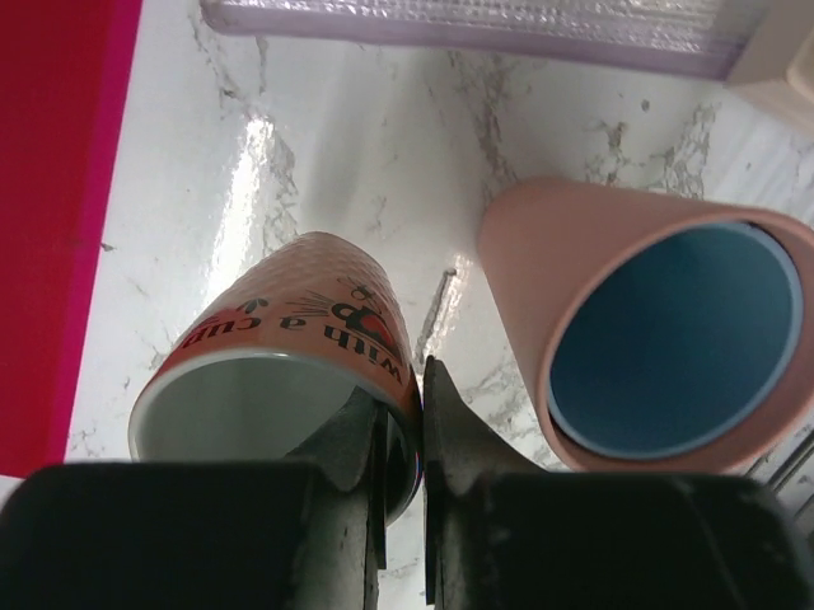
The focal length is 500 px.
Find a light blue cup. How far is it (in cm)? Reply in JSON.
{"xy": [682, 342], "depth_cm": 17.9}
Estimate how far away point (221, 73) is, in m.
0.203
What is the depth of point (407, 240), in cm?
24.1
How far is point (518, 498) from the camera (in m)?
0.032
